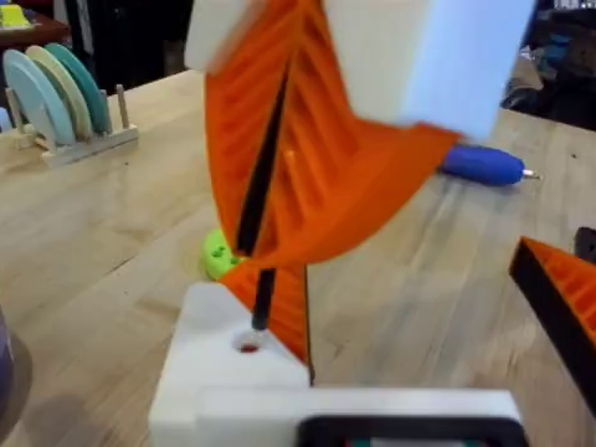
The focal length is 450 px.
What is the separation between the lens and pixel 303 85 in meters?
0.123

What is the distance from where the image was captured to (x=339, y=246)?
12.8 centimetres

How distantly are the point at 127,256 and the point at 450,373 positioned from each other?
301mm

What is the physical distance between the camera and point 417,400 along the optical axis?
80 millimetres

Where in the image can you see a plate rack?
[71,154]

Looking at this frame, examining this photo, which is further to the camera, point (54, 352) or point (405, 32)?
point (54, 352)

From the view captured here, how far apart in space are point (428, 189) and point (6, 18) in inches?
54.03

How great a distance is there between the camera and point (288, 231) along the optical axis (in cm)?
12.9

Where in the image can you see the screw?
[267,279]

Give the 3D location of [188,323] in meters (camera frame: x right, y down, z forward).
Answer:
(-0.026, 0.024, 0.108)

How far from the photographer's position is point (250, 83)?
14.0 cm

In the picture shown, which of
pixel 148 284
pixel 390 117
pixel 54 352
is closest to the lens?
pixel 390 117

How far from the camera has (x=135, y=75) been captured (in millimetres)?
2565

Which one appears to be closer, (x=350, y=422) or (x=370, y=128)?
(x=350, y=422)

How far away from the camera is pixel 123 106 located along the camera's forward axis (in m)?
0.589

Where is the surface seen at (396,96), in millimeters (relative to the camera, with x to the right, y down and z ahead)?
(21, -27, 94)

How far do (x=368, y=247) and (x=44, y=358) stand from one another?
30.2 centimetres

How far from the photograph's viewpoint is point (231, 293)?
4.86 inches

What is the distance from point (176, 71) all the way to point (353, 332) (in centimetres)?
244.2

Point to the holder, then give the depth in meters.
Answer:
(94,145), 0.574 meters
